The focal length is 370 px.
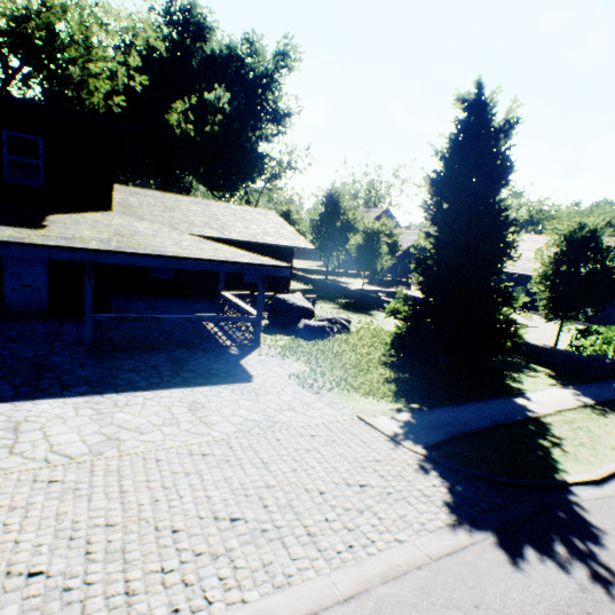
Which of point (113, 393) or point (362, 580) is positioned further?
point (113, 393)

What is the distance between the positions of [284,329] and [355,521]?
1095cm

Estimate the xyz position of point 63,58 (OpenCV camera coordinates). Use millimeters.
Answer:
(-21025, -21493, 32853)

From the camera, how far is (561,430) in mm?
8688

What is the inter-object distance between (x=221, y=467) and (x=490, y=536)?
416 centimetres

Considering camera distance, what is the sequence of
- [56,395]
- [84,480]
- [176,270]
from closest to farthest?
[84,480]
[56,395]
[176,270]

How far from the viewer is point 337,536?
4805 mm

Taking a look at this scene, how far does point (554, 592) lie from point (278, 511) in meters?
3.55

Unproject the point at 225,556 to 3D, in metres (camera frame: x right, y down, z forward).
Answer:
(-0.96, 2.94, 4.33)

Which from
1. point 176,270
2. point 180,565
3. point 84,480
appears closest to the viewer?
point 180,565

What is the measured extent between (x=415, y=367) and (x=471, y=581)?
8.46m

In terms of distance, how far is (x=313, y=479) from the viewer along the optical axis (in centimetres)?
588

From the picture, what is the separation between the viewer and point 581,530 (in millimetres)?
5398

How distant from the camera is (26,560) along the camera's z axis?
4.01 metres

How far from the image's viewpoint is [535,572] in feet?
15.0

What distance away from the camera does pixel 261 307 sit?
12632 millimetres

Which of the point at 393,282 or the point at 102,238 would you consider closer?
the point at 102,238

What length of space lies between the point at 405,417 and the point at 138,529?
5.87 metres

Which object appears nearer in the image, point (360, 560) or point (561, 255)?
point (360, 560)

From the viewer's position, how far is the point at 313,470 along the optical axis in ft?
20.1

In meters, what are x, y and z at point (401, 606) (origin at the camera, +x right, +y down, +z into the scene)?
(1.03, 3.27, 3.93)

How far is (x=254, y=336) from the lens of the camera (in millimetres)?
12838

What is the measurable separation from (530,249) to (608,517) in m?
38.8
